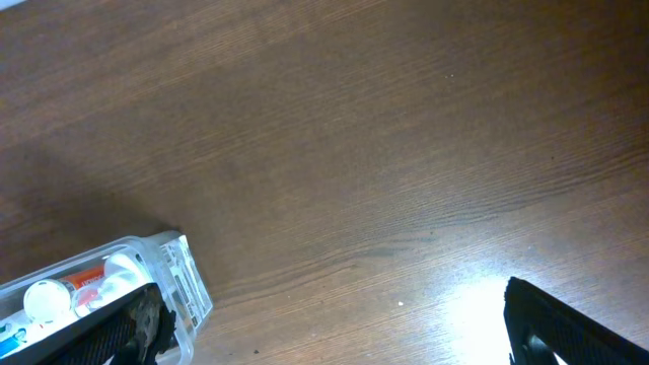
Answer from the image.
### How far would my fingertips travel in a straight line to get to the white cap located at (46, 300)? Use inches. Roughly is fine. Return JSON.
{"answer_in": 11}

